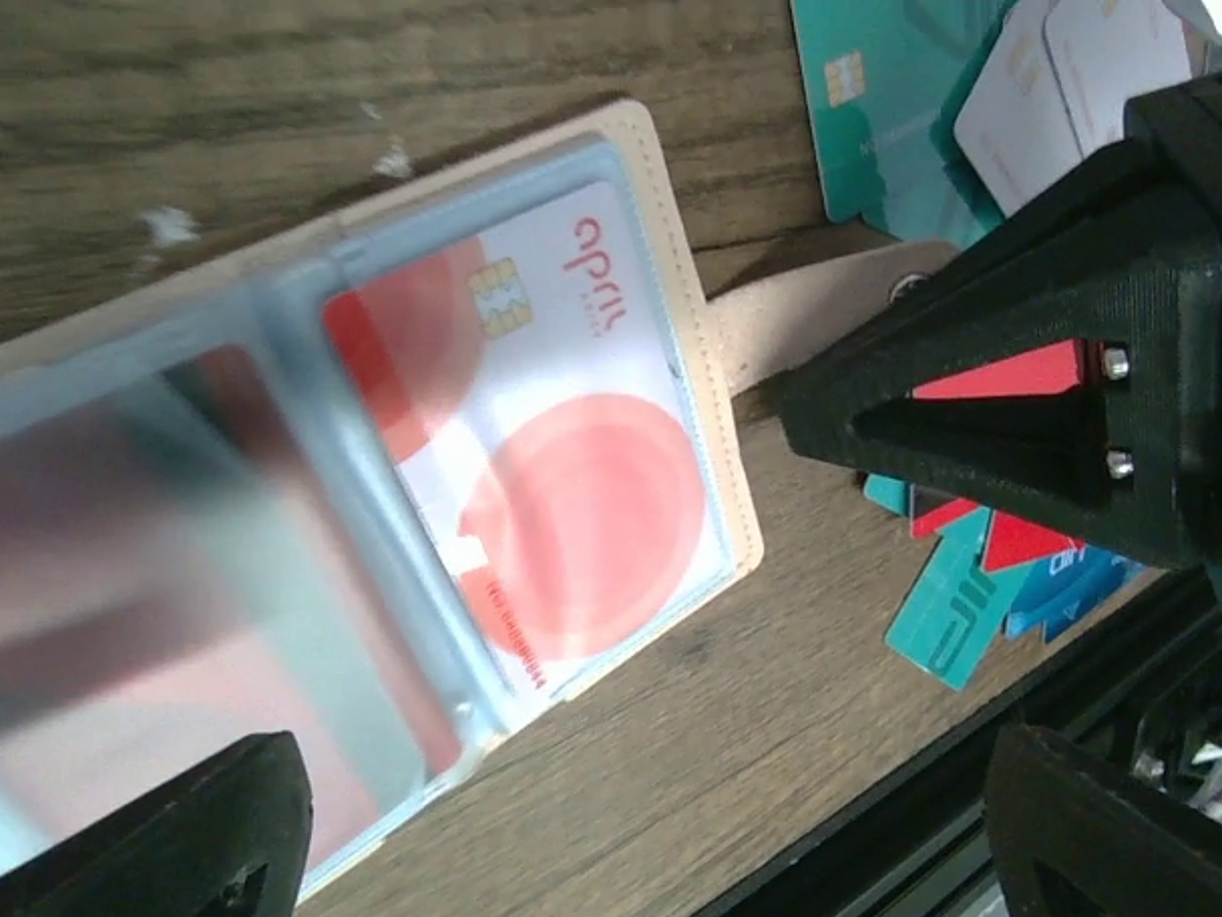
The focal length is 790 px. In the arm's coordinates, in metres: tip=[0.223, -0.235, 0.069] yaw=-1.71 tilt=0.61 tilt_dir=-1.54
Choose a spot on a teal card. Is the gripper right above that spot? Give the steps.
Teal card: at (887, 65)
Spot straight below the gripper: (463, 597)
Offset right in the picture ≈ 0.106 m
Offset up in the picture ≈ 0.095 m
Picture right, in the arm's axes = (cos(yaw), sin(yaw)) = (cos(-1.71), sin(-1.71)) = (-0.139, -0.990)
Picture up, in the arm's axes = (-sin(yaw), cos(yaw)) = (0.990, -0.139)
Move = offset right · picture right + offset up · picture up = 0.106 · (-0.139, -0.990) + 0.095 · (0.990, -0.139) = (0.079, -0.118) m
New position = tip + move = (0.223, -0.235) + (0.079, -0.118) = (0.302, -0.353) m
Distance to move = √(0.079² + (-0.118)²) = 0.142 m
Lined up (within 0.02 m)? 0.142 ≥ 0.02, so no
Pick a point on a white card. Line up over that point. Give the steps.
White card: at (1114, 49)
Spot straight below the gripper: (463, 597)
Offset right in the picture ≈ 0.191 m
Offset up in the picture ≈ 0.105 m
Picture right, in the arm's axes = (cos(yaw), sin(yaw)) = (cos(-1.71), sin(-1.71)) = (-0.139, -0.990)
Picture up, in the arm's axes = (-sin(yaw), cos(yaw)) = (0.990, -0.139)
Move = offset right · picture right + offset up · picture up = 0.191 · (-0.139, -0.990) + 0.105 · (0.990, -0.139) = (0.077, -0.204) m
New position = tip + move = (0.223, -0.235) + (0.077, -0.204) = (0.300, -0.439) m
Distance to move = √(0.077² + (-0.204)²) = 0.218 m
Lined up already (within 0.02 m)? 0.218 ≥ 0.02, so no
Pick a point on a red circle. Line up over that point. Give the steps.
Red circle: at (583, 511)
Spot straight below the gripper: (463, 597)
Offset right in the picture ≈ 0.025 m
Offset up in the picture ≈ 0.011 m
Picture right, in the arm's axes = (cos(yaw), sin(yaw)) = (cos(-1.71), sin(-1.71)) = (-0.139, -0.990)
Picture up, in the arm's axes = (-sin(yaw), cos(yaw)) = (0.990, -0.139)
Move = offset right · picture right + offset up · picture up = 0.025 · (-0.139, -0.990) + 0.011 · (0.990, -0.139) = (0.007, -0.026) m
New position = tip + move = (0.223, -0.235) + (0.007, -0.026) = (0.230, -0.261) m
Distance to move = √(0.007² + (-0.026)²) = 0.027 m
Lined up already (within 0.02 m)? 0.027 ≥ 0.02, so no
